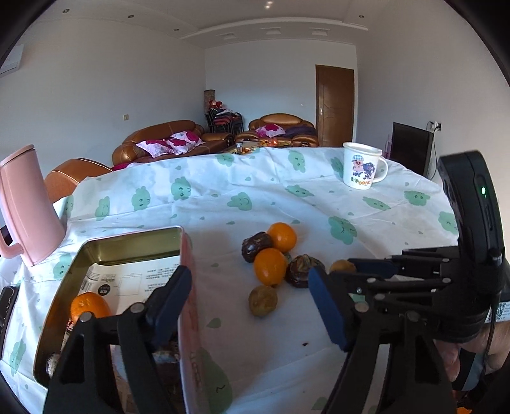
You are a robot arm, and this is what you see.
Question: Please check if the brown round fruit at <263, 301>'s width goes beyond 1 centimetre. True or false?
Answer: true

